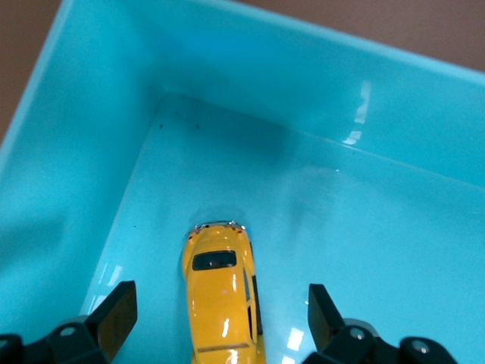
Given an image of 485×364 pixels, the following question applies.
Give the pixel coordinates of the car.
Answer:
(222,298)

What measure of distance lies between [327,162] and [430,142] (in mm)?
65

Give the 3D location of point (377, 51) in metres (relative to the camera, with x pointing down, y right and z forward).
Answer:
(-0.059, 0.060, 0.132)

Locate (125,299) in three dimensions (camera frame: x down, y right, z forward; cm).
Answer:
(5.5, -5.5, 13.6)

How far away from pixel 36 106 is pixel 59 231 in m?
0.072

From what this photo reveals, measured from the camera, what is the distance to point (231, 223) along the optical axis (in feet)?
0.647

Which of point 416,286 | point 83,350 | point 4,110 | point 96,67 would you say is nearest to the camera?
point 83,350

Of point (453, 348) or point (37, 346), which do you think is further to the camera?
point (453, 348)

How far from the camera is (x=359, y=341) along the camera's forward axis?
99mm

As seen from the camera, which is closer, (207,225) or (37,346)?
(37,346)

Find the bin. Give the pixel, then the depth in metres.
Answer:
(318, 83), 0.164 metres

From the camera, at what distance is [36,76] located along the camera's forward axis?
11.6 cm

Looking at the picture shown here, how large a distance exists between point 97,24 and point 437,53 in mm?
234

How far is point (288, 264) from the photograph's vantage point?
0.206 metres

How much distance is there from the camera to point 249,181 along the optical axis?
0.214m

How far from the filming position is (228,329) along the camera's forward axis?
16.3 centimetres

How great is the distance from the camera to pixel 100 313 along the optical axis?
0.118 metres

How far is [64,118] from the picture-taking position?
13.6 centimetres

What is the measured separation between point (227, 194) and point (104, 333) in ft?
0.389
